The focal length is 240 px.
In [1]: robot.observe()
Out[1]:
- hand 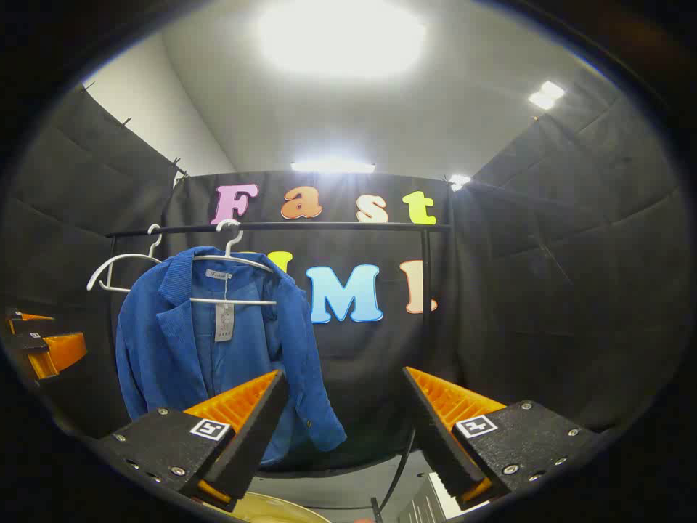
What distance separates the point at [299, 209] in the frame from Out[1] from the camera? Around 1.174 metres.
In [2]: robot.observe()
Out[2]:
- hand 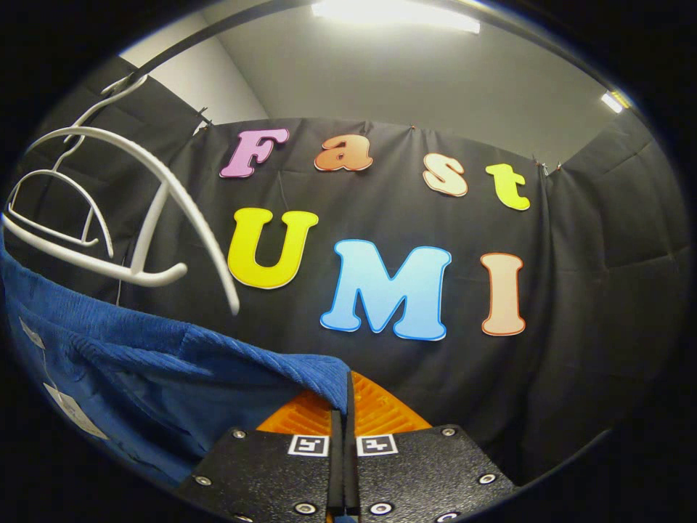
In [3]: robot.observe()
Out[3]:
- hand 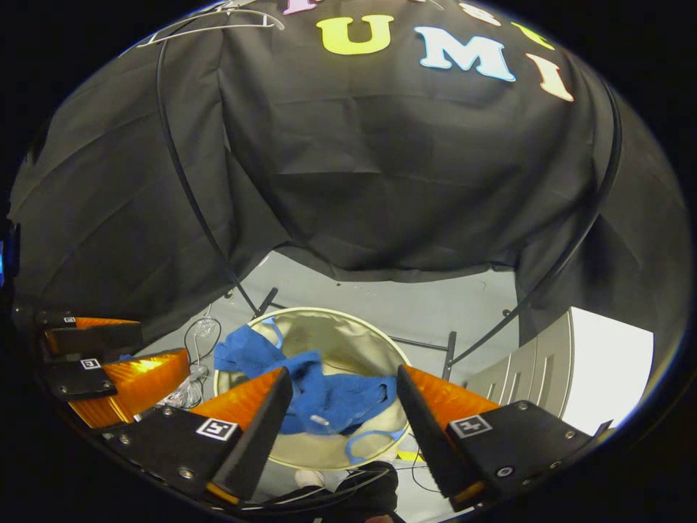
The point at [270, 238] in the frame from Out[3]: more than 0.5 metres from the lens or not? Yes.
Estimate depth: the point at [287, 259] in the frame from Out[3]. Around 1.174 metres.
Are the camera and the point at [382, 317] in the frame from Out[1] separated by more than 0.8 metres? Yes.
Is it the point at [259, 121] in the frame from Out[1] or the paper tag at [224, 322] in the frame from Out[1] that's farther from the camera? The point at [259, 121] in the frame from Out[1].
